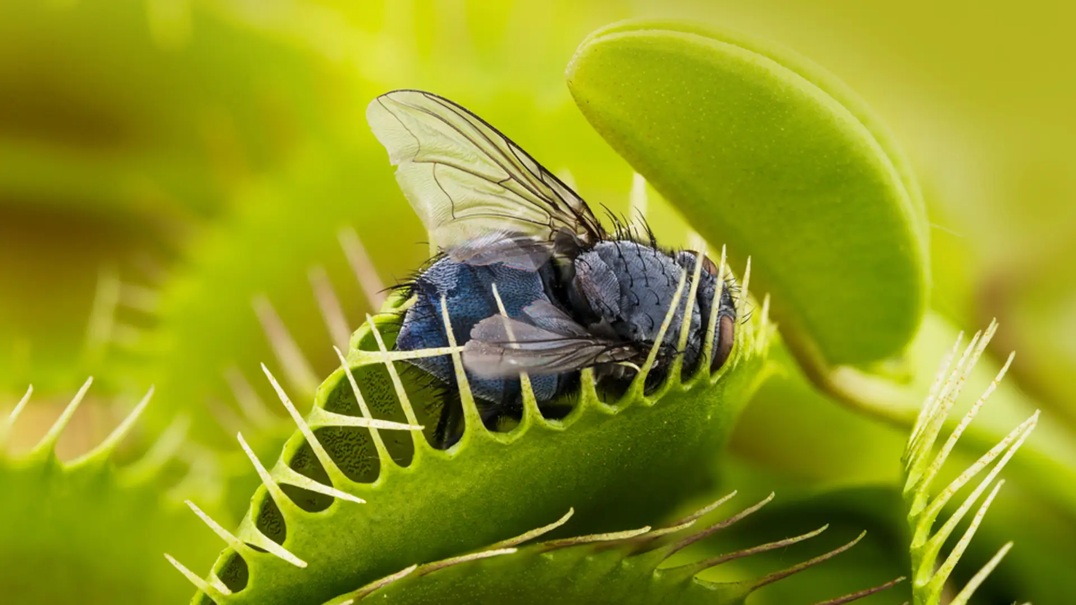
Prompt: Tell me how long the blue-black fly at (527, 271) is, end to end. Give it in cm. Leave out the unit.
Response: 1.4

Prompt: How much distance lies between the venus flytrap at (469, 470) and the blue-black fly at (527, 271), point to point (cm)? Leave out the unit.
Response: 1.0

